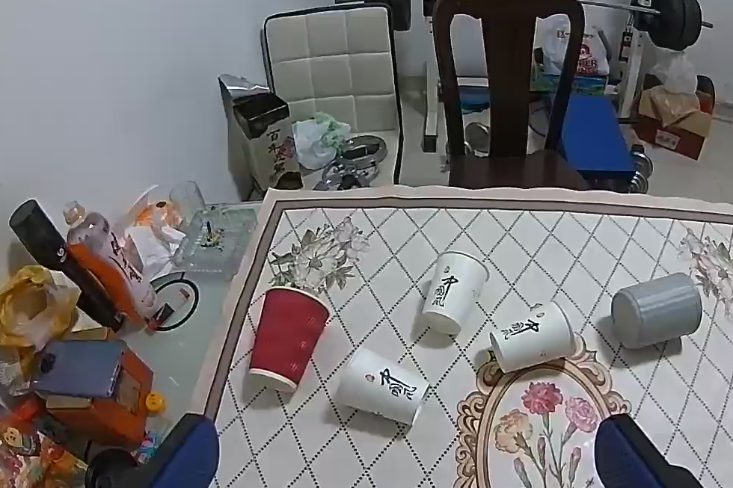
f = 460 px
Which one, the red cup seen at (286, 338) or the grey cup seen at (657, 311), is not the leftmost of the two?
the grey cup

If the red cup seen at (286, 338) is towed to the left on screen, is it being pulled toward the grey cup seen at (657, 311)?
no

